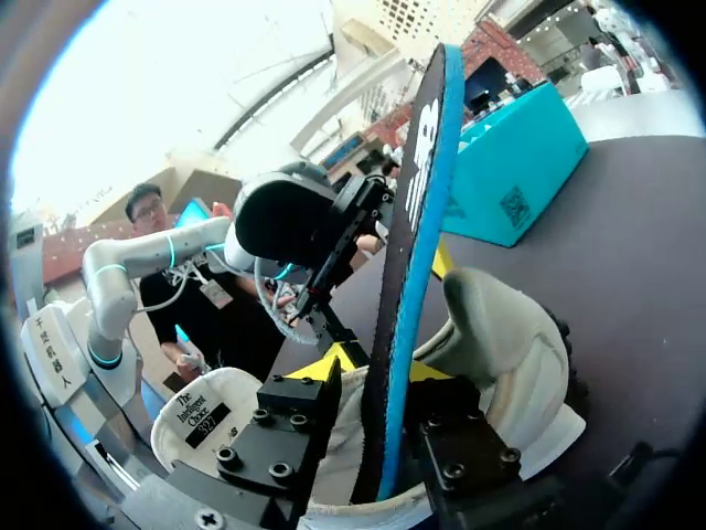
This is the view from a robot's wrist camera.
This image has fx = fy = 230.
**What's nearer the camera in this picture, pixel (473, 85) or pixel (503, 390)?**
pixel (503, 390)

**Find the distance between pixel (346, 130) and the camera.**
approximately 6.23 m

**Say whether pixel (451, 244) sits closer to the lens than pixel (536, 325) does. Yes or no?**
no

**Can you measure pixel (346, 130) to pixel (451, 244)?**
approximately 7.27 m

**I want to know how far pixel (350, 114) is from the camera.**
approximately 5.95 m

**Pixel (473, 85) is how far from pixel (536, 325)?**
approximately 7.09 m

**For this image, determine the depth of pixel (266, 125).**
approximately 5.88 m

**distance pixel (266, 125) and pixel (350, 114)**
approximately 2.74 m

